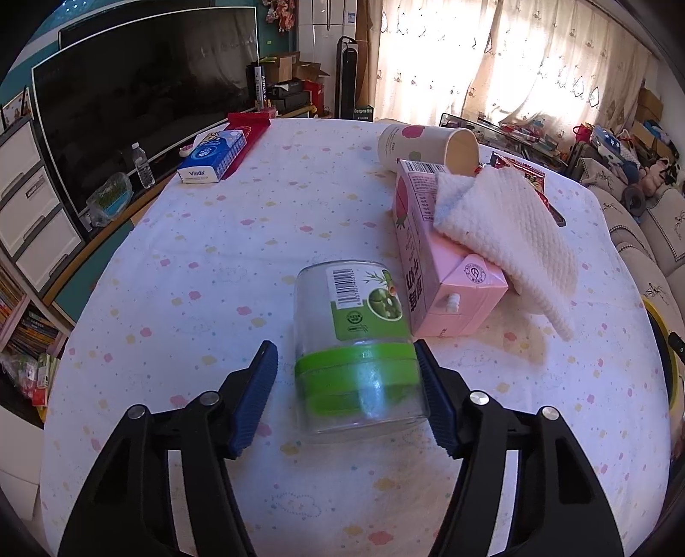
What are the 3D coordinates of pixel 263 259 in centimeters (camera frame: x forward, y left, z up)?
(17.7, 5.3, 1.6)

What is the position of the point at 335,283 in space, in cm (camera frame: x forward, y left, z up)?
(10.6, 0.2, 0.0)

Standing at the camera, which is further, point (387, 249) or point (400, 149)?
point (400, 149)

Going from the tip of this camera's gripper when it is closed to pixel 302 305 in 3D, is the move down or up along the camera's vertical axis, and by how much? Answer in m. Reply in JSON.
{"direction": "up", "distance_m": 0.025}

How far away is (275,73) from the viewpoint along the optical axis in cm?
137.7

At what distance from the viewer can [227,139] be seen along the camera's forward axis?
249 millimetres

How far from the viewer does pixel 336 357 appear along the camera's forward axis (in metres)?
0.086

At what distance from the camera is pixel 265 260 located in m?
0.177

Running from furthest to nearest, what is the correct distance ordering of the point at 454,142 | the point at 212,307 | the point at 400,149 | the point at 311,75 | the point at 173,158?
the point at 311,75
the point at 173,158
the point at 400,149
the point at 454,142
the point at 212,307

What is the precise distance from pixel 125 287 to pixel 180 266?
5.5 centimetres

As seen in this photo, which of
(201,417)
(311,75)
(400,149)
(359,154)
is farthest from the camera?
(311,75)

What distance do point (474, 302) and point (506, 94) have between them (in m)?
2.843

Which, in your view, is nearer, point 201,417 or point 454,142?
point 201,417

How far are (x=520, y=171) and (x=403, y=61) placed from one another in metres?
2.635

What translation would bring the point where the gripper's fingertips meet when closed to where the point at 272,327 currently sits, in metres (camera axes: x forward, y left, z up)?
(0.015, 0.038, 0.009)

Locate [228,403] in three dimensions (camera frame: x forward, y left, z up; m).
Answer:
(0.072, 0.036, -0.039)

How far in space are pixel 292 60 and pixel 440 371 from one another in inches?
86.16

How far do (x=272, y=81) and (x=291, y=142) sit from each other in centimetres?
173.6

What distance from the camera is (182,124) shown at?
1.136m

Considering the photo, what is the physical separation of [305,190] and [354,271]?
0.151 m

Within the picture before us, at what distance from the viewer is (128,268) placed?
0.169 m

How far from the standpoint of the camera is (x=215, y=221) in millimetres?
205

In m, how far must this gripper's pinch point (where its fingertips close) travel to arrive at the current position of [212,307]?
0.085

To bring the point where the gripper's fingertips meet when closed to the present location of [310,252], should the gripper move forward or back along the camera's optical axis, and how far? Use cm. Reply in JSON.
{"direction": "forward", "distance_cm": 5.2}

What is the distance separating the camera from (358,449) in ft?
0.346

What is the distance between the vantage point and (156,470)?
4.6 cm

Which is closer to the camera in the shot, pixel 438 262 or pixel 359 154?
pixel 438 262
